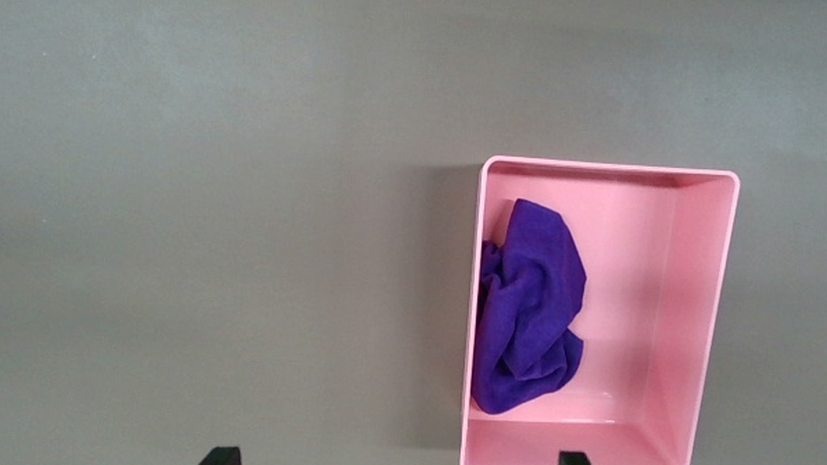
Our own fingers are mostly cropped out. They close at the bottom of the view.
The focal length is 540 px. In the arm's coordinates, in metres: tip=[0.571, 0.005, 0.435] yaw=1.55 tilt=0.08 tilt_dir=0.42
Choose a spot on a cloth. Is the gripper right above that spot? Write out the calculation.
Cloth: at (533, 307)
Spot straight below the gripper: (412, 246)
Gap right in the image ≈ 0.128 m
Gap up in the image ≈ -0.063 m
Image right, in the arm's axes = (cos(yaw), sin(yaw)) = (cos(1.55), sin(1.55)) = (0.021, 1.000)
Image up, in the arm's axes = (-sin(yaw), cos(yaw)) = (-1.000, 0.021)
Move = gap right × image right + gap up × image up = 0.128 × (0.021, 1.000) + (-0.063) × (-1.000, 0.021) = (0.066, 0.127) m
Goal = tip + move = (0.571, 0.005) + (0.066, 0.127) = (0.637, 0.132) m
Length of the move = √(0.066² + 0.127²) = 0.143 m
Lined up (within 0.02 m)? 0.143 ≥ 0.02, so no
